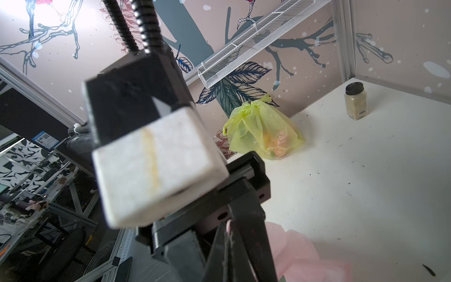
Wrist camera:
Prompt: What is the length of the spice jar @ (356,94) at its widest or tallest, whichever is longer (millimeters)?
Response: 109

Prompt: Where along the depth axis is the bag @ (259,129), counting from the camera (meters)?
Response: 0.554

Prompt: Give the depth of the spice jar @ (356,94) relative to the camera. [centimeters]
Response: 46.6

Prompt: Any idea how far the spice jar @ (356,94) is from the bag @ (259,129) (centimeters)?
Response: 29.7

